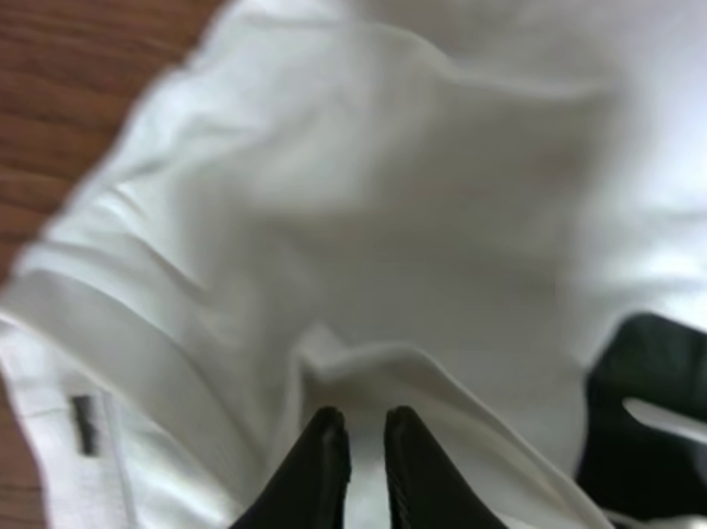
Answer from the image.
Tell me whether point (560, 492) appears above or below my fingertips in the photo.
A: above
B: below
B: below
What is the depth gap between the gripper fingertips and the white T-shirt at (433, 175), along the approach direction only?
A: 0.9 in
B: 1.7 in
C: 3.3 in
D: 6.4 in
B: 1.7 in
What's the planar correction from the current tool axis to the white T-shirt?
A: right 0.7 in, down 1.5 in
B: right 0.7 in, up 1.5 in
B: right 0.7 in, up 1.5 in
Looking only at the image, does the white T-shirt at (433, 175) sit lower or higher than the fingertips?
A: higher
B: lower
A: higher
